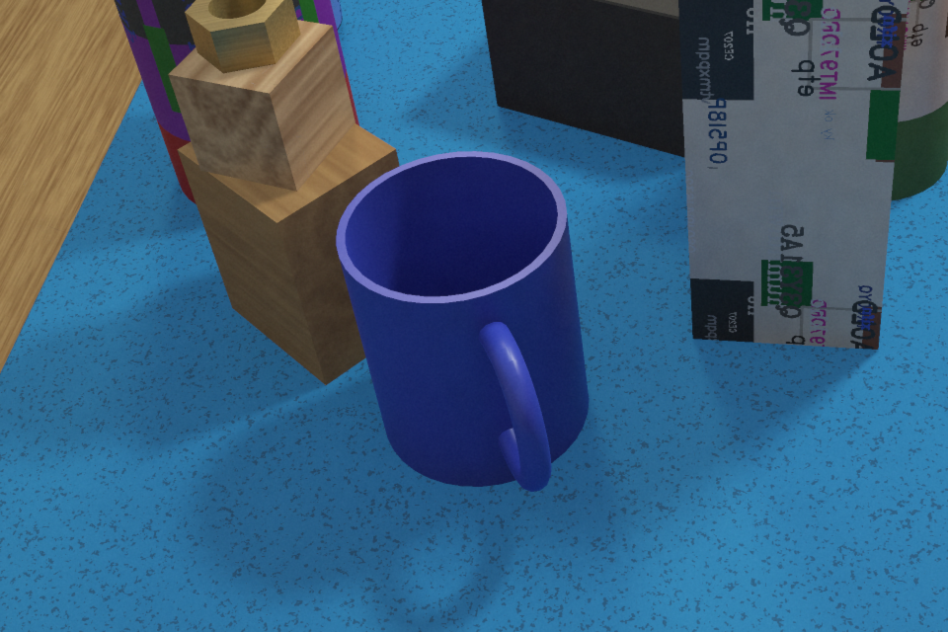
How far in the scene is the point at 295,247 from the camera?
50.5cm

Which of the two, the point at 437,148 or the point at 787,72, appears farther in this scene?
the point at 437,148

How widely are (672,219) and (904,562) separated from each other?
0.19m

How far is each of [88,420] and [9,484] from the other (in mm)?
39

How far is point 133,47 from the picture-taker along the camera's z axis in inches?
23.46

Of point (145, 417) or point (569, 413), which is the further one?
point (145, 417)

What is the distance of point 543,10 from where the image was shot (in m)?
0.61

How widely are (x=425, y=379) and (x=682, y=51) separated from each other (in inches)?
5.30

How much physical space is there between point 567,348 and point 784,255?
3.39 inches

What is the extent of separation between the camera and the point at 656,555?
472mm

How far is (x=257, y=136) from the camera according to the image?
19.47 inches

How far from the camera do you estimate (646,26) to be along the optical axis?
0.58 meters

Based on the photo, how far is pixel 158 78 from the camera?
1.948 ft

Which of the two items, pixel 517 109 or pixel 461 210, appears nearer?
pixel 461 210

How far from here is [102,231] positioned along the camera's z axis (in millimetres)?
640

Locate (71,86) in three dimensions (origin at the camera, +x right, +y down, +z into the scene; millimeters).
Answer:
(-691, -394, 2439)

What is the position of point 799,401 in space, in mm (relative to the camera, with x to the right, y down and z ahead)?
(117, 31, 512)
